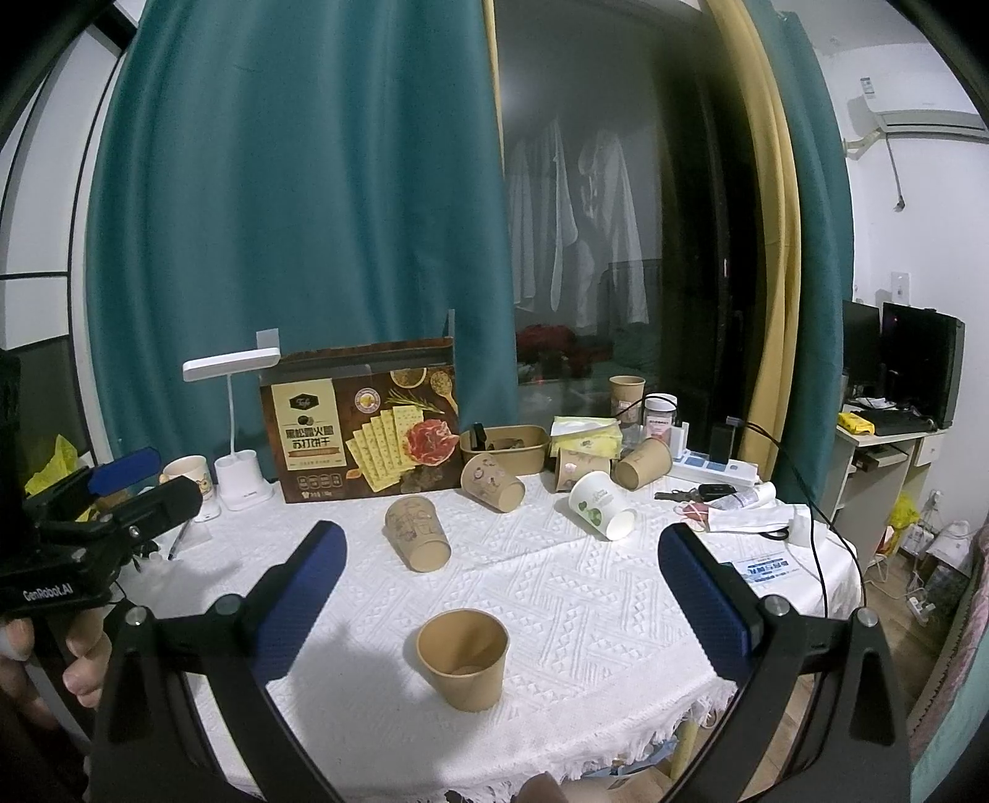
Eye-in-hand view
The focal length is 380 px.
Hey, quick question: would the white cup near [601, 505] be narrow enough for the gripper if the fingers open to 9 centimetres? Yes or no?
yes
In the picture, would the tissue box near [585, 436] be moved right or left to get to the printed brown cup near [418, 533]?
left
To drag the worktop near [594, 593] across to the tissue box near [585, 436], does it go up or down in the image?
up
